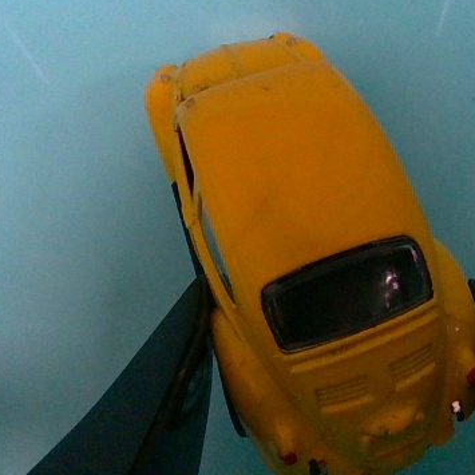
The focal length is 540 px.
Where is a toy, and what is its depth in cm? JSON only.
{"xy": [347, 335], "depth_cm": 7.4}
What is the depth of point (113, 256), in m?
0.141
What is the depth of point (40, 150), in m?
0.158
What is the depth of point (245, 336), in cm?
7.9
